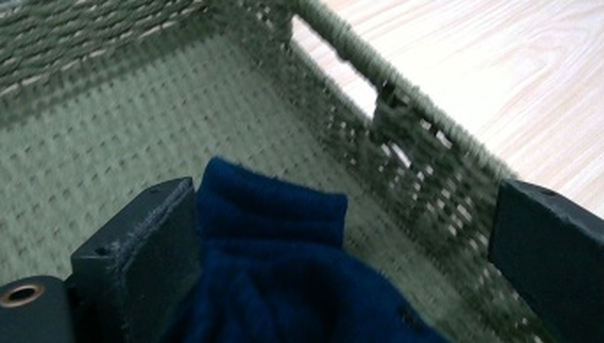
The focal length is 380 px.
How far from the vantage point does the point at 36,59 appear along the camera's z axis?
12.19 inches

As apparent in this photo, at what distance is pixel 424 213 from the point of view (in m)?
0.217

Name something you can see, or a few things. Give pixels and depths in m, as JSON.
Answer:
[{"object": "dark blue fleece cloth", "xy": [290, 308], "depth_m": 0.160}]

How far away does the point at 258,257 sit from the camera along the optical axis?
0.183 metres

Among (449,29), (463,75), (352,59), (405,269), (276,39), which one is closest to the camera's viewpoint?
(352,59)

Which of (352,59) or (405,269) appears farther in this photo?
(405,269)

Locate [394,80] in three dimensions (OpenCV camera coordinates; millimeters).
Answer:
(42, -41, 174)

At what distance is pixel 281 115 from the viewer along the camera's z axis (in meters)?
0.302

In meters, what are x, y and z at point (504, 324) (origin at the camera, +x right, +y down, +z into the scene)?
(0.113, 0.086, 0.210)

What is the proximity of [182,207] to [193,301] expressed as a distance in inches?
3.77

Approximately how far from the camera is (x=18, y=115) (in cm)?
30.6

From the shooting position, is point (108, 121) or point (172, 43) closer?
point (108, 121)

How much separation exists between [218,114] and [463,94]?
0.203 meters

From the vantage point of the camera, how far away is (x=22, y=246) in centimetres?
25.3

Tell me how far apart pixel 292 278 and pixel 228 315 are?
32mm

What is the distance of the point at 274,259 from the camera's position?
0.173 meters

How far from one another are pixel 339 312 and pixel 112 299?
0.317 feet

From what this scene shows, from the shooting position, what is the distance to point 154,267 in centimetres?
7.6
